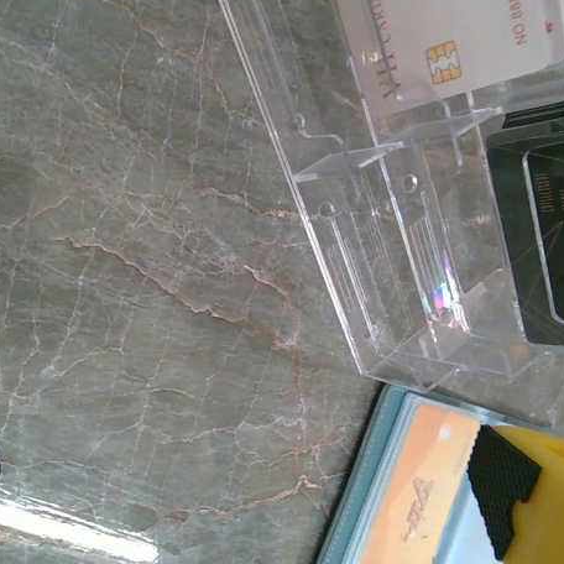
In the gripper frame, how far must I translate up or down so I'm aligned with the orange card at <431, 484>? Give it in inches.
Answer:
5.1 down
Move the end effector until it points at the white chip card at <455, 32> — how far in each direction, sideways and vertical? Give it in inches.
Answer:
2.6 to the right; 2.9 up
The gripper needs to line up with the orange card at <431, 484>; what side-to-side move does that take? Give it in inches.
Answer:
3.9 to the right
